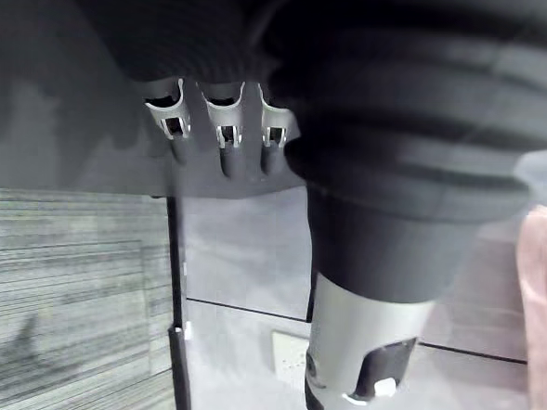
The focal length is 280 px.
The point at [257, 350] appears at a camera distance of 60.8 centimeters.
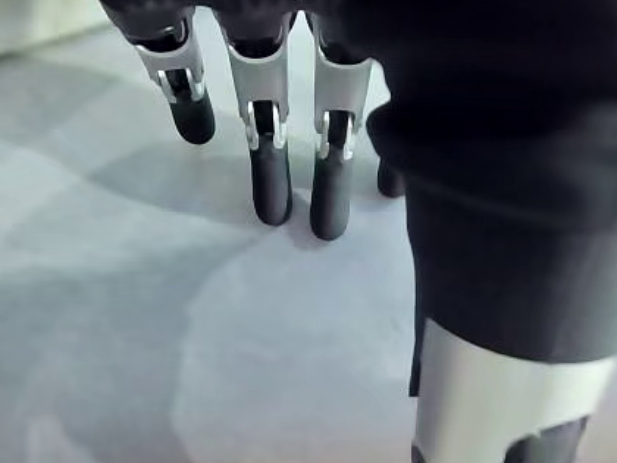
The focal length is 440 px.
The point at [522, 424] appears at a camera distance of 6.4 centimeters.
